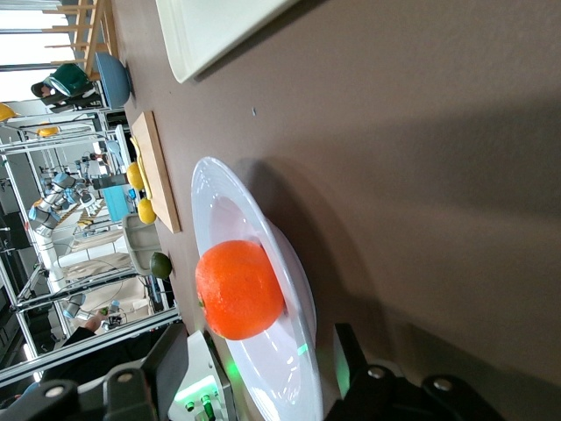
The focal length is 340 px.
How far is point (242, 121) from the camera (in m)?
0.260
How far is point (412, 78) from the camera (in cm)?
11.6
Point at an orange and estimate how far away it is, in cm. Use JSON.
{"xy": [237, 289], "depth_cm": 23.4}
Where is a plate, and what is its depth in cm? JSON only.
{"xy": [289, 351], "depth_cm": 26.2}
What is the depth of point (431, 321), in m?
0.136
